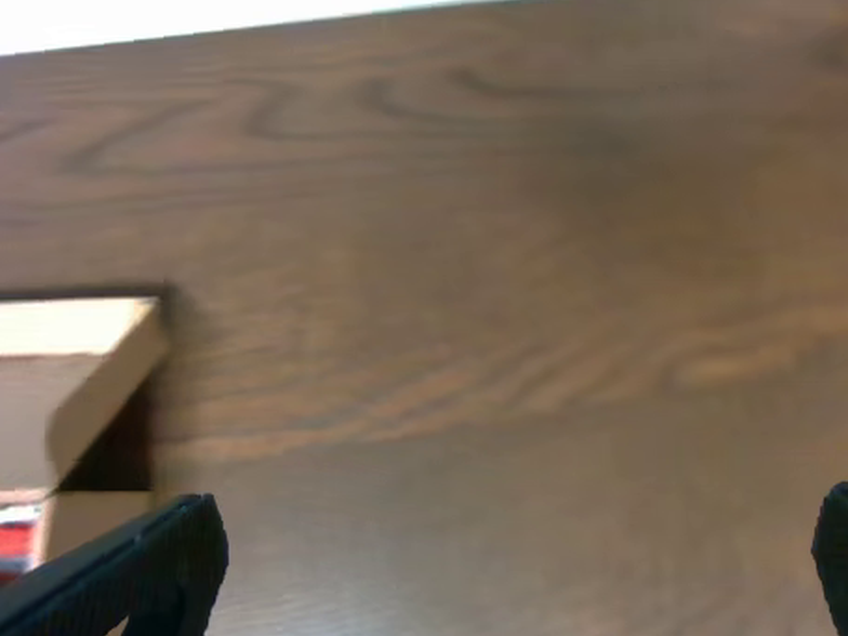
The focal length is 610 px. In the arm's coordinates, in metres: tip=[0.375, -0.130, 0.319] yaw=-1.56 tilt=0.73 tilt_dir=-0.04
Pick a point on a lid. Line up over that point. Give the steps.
Lid: at (39, 365)
Spot straight below the gripper: (492, 511)
Gap right in the picture ≈ -0.299 m
Gap up in the picture ≈ 0.088 m
Picture right, in the arm's axes = (cos(yaw), sin(yaw)) = (cos(-1.56), sin(-1.56)) = (0.011, -1.000)
Picture up, in the arm's axes = (-sin(yaw), cos(yaw)) = (1.000, 0.011)
Move = gap right × picture right + gap up × picture up = -0.299 × (0.011, -1.000) + 0.088 × (1.000, 0.011) = (0.085, 0.300) m
Target = tip + move = (0.375, -0.130) + (0.085, 0.300) = (0.460, 0.170) m
Distance to move = √(0.085² + 0.300²) = 0.312 m
Already lined up (within 0.02 m)? 0.312 ≥ 0.02, so no
